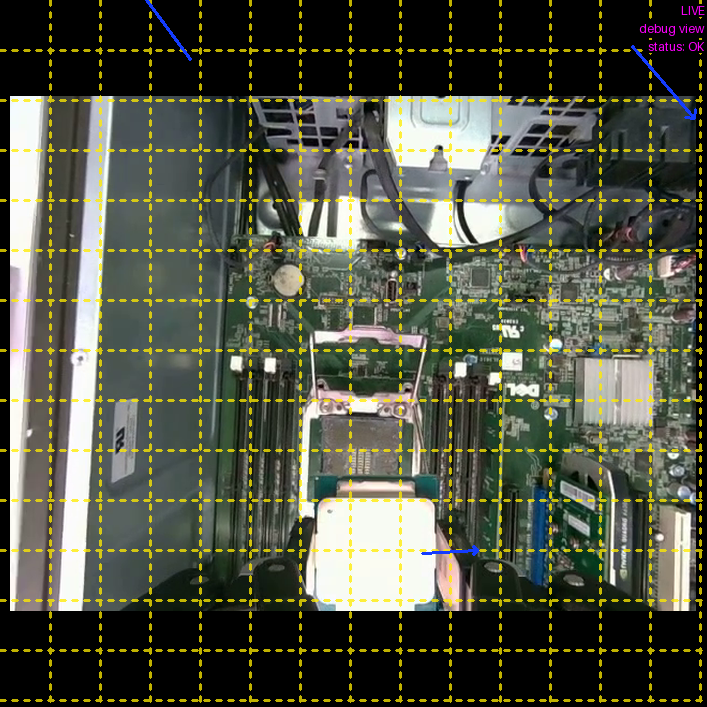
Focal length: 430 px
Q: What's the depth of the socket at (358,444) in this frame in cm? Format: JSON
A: {"value_cm": 26.8}
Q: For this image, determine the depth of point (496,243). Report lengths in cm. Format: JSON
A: {"value_cm": 26.7}
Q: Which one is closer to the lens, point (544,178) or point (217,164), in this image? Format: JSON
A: {"value": "point (217,164)"}
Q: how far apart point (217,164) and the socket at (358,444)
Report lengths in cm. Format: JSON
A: {"value_cm": 19.1}
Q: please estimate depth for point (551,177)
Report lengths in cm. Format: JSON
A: {"value_cm": 29.2}
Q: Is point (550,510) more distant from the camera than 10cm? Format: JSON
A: {"value": true}
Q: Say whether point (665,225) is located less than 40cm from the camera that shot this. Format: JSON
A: {"value": true}
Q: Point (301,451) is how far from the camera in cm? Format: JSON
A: {"value_cm": 27.0}
